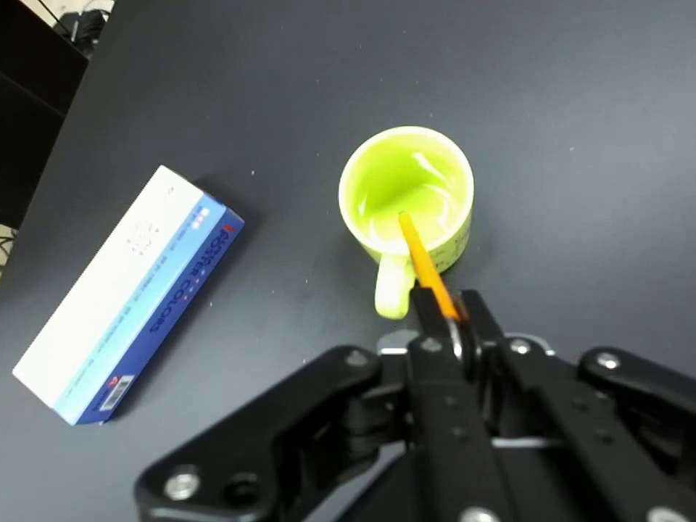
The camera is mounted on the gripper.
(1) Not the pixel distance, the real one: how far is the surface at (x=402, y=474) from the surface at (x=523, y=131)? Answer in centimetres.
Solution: Around 38.6 centimetres.
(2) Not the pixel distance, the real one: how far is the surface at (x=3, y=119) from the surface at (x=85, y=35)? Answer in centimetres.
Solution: Around 55.0 centimetres.
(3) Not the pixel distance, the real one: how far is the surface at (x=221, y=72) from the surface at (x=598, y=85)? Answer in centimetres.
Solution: Around 32.5 centimetres.
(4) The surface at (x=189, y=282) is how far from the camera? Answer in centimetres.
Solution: About 42.7 centimetres from the camera.
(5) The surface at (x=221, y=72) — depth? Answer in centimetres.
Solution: It's roughly 49.3 centimetres from the lens.
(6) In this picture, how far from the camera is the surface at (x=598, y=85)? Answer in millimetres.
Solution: Looks like 421 millimetres.
